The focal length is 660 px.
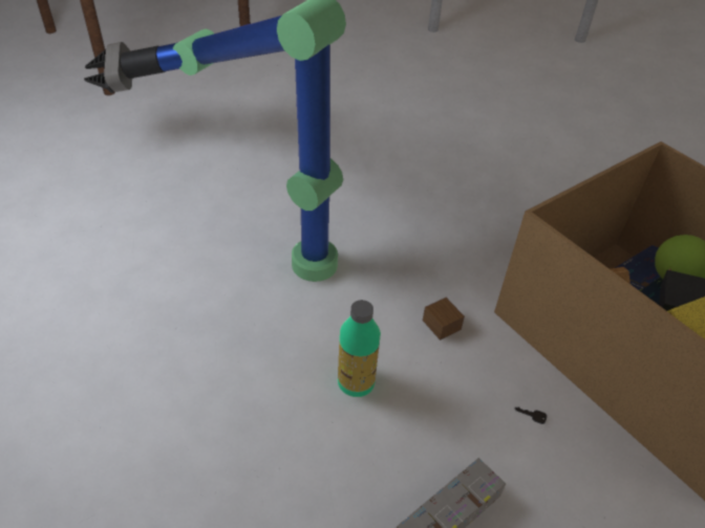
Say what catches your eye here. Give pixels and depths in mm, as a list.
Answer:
- block [443, 319]: 1040 mm
- bottle [358, 351]: 892 mm

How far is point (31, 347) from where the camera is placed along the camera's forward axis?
1.004 meters

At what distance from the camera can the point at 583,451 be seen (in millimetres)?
931

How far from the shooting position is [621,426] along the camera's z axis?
0.961 metres

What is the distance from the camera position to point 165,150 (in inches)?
54.02

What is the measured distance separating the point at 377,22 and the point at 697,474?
136.4 cm

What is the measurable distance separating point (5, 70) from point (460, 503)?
1459 mm

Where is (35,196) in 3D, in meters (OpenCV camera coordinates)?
(-0.620, -0.132, 1.253)

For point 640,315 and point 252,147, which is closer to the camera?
point 640,315

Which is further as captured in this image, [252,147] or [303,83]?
[252,147]

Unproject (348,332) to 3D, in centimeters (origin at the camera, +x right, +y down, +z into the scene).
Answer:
(-0.6, 9.2, 88.6)

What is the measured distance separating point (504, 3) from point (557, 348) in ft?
4.126

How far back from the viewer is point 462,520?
81.4cm

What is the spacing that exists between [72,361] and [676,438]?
856 mm

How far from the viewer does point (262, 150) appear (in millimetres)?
1384

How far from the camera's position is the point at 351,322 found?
34.66 inches

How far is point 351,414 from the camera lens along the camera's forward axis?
95.1cm
